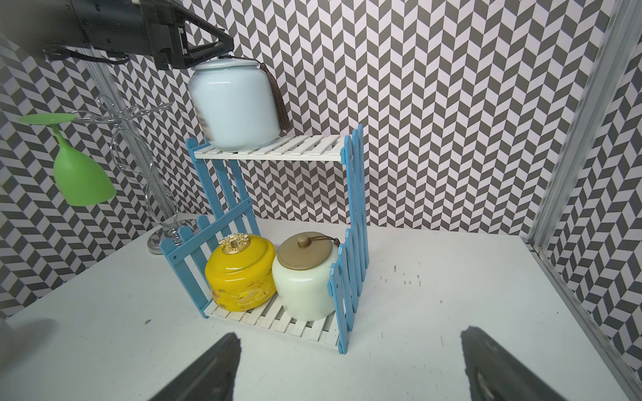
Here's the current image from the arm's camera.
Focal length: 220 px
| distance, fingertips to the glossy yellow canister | 343 mm. |
